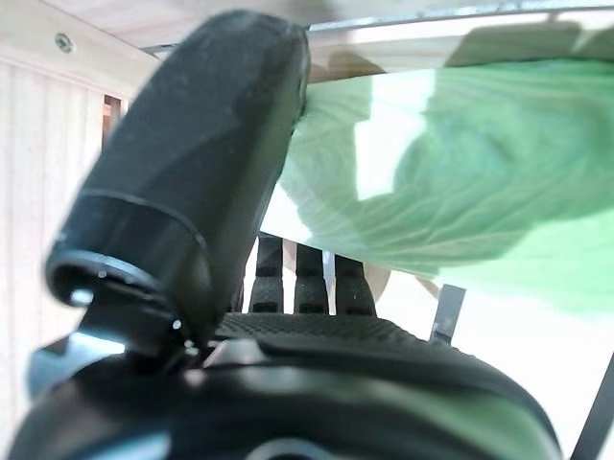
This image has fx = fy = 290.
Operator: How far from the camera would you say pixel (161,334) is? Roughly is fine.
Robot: Looks like 5 cm.
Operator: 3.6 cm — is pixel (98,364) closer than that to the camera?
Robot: no
